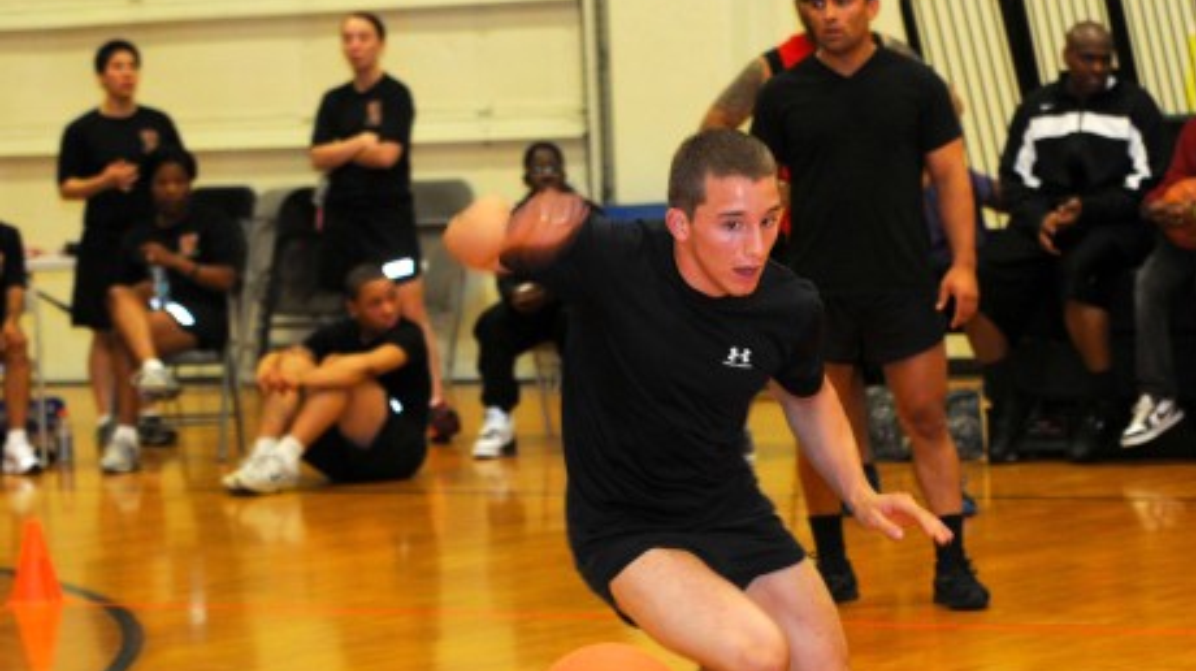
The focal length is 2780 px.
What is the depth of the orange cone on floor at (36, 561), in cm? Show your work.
Edge pixels: (37, 517), (26, 605)
True size ≈ 30.2 cm
Size in pixels = sqrt((37 - 26)^2 + (605 - 517)^2) = 89 px
Distance from the camera = focal length * true size / size in pixels = 2780 * 30.2 / 89 = 943.3 cm
